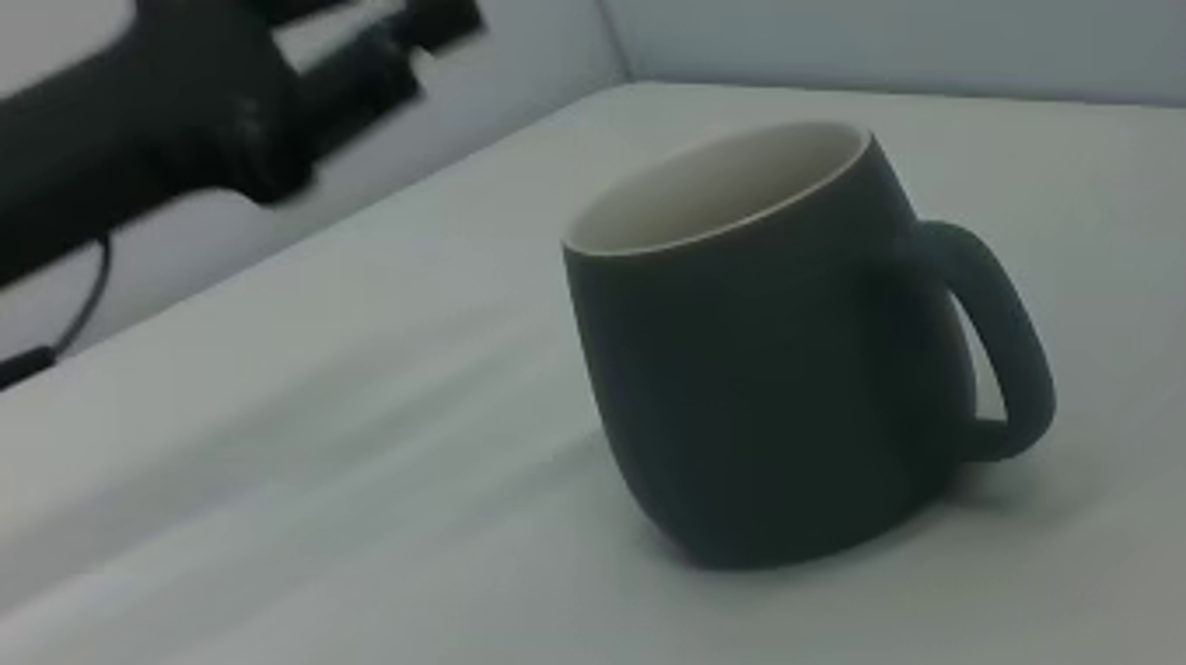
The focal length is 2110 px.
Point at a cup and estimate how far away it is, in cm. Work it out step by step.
Location: (774, 355)
Edges: (602, 421), (991, 254)
Size in pixels = sqrt((991 - 602)^2 + (421 - 254)^2) = 423 px
Physical size: about 11.0 cm
Distance from the camera = focal length * physical size / size in pixels = 2110 * 11.0 / 423 = 54.9 cm
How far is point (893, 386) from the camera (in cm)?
51.1
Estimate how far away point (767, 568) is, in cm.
52.5
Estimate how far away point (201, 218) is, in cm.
93.6
